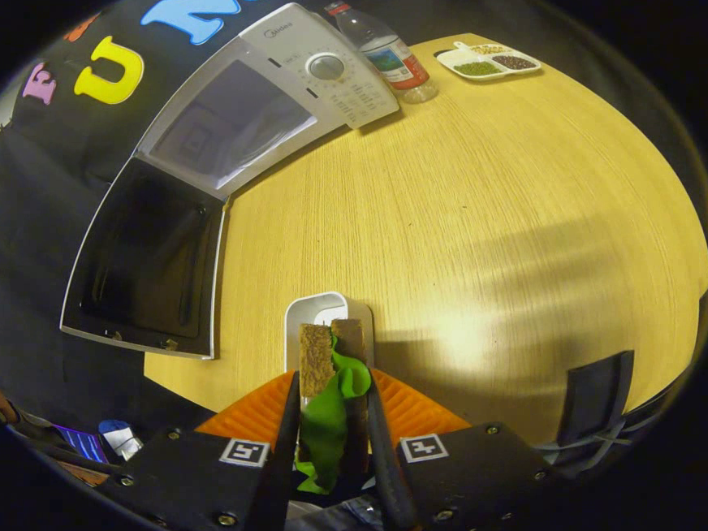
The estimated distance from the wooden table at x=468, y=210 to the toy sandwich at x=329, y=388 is 20.1 cm.
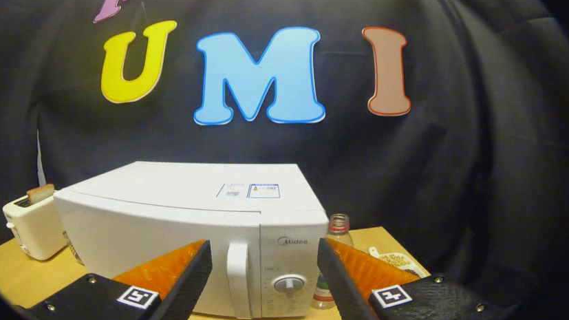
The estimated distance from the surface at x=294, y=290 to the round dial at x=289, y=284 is 1.7 cm.
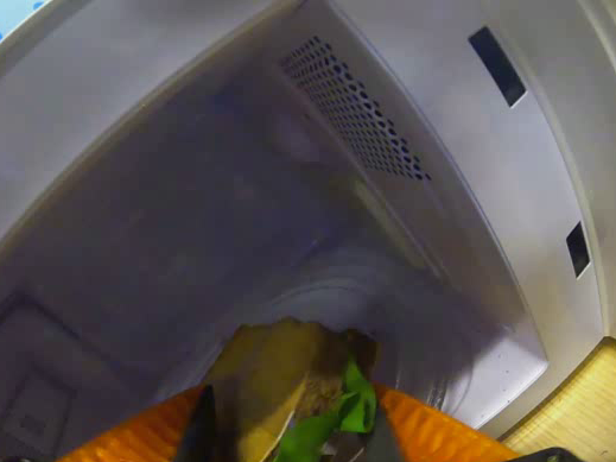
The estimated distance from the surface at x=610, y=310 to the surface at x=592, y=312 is 1.1 cm.
